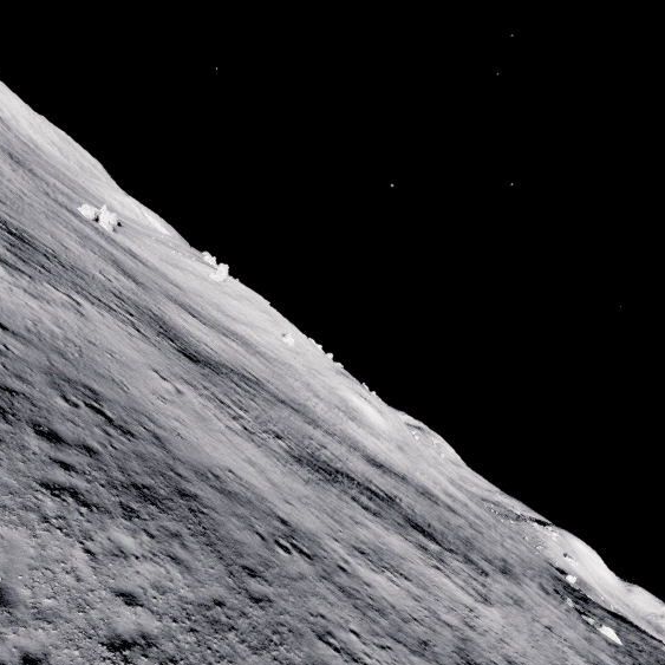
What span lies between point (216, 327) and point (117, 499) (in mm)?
49694

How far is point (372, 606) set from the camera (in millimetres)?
13819

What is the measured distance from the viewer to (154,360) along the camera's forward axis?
77.5 ft

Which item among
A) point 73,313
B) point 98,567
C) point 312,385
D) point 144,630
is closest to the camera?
point 144,630

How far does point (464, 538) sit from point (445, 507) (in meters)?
15.6

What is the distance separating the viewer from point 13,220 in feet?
107

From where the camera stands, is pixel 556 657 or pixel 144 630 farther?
pixel 556 657

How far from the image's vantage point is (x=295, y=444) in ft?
94.2

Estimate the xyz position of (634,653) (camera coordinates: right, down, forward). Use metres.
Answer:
(42.60, 45.39, 48.97)

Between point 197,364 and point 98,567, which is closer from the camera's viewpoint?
point 98,567

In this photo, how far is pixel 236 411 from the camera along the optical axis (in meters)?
25.9

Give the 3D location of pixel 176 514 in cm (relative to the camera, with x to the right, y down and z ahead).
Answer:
(-457, 541, 1113)

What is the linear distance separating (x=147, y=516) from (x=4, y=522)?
336cm

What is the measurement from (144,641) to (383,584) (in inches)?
484

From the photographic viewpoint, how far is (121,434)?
13.2 metres

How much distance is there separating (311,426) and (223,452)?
23467 millimetres

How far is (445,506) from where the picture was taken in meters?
60.3

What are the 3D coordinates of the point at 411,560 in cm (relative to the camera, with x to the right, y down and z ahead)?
(483, 1393, 2209)

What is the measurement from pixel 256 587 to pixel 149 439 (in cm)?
673

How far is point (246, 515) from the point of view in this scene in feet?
45.2

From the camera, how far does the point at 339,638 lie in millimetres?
10781

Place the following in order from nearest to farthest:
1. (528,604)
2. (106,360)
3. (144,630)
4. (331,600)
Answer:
(144,630), (331,600), (106,360), (528,604)

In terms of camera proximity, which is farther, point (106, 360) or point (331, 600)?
point (106, 360)
